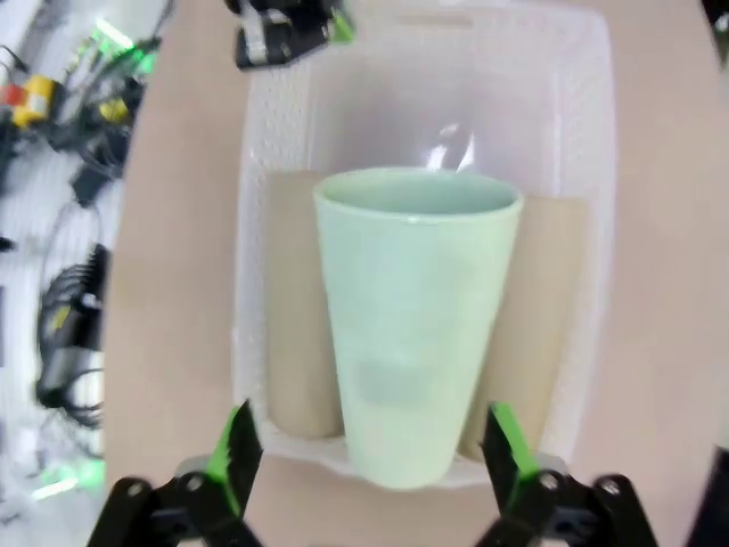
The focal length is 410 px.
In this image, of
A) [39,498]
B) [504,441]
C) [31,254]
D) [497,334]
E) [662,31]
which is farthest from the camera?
[31,254]

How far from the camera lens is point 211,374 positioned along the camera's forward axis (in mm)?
321

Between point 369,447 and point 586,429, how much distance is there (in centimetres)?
19.4

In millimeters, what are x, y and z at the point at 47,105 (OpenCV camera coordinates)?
(-529, -304, 491)

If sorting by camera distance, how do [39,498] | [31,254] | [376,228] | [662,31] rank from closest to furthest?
1. [376,228]
2. [662,31]
3. [39,498]
4. [31,254]

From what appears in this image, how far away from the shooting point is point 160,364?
0.328 metres

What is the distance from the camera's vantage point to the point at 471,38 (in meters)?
0.300

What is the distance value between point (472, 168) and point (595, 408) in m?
0.211

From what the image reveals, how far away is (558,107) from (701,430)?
1.010ft

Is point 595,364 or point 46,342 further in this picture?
point 46,342

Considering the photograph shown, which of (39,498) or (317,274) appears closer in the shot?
(317,274)

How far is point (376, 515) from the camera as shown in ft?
0.982

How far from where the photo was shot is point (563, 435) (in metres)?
0.281

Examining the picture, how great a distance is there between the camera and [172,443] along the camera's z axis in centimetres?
32.4

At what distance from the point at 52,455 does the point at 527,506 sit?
0.698 m

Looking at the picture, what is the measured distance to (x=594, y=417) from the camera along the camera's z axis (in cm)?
28.1

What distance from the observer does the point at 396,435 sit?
184 millimetres

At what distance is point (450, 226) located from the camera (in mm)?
133

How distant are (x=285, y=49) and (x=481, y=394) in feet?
0.645

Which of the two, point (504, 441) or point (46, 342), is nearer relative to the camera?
point (504, 441)

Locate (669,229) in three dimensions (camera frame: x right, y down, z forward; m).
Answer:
(0.250, -0.048, 0.275)

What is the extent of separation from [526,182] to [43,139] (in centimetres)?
74.9

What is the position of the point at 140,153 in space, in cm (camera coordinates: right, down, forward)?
(-21.4, -12.8, 33.9)
